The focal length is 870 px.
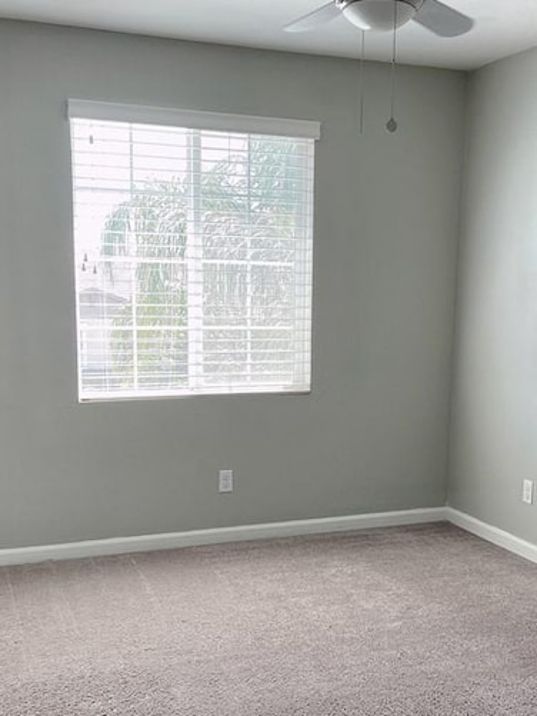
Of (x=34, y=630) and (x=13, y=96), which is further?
(x=13, y=96)

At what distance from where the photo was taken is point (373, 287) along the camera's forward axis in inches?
186

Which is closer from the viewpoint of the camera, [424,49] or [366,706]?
[366,706]

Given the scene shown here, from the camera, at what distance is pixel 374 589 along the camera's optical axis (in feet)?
12.5

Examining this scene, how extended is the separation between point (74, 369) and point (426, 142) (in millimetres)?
2224

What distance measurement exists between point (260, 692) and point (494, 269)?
8.77 feet

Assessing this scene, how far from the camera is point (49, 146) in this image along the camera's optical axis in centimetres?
409

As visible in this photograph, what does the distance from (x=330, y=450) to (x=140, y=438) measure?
1047 mm

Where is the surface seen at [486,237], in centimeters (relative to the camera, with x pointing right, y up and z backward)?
(117, 64, -466)

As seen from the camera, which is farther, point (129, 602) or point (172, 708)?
point (129, 602)

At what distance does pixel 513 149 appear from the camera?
4.45 meters

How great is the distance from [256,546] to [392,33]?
255 cm

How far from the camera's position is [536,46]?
167 inches

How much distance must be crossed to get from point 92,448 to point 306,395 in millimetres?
1152

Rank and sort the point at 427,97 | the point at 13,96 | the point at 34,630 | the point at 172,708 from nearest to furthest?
the point at 172,708 < the point at 34,630 < the point at 13,96 < the point at 427,97

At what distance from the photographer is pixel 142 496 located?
4.33 metres

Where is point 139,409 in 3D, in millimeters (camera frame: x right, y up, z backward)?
(-635, -258, -4295)

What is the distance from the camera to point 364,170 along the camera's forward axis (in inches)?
183

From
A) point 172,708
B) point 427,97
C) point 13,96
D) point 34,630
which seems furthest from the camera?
point 427,97

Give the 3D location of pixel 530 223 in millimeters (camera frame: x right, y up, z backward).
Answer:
(1300, 660, -4315)

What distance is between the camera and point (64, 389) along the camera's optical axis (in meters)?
4.17

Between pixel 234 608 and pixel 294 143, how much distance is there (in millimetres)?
2357

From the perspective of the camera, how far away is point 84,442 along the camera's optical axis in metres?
4.22
